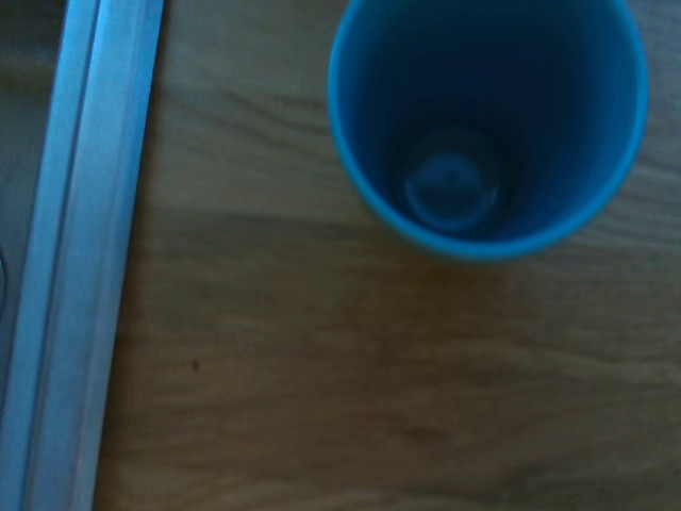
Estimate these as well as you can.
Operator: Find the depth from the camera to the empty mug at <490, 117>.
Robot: Depth: 24.4 cm.
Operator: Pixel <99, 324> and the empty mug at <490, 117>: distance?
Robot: Somewhere around 17.8 cm.
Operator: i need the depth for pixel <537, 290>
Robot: 26.5 cm.
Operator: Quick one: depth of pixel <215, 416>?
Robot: I'd say 26.5 cm.
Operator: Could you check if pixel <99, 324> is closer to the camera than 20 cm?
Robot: no
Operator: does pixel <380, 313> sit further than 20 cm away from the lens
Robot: yes
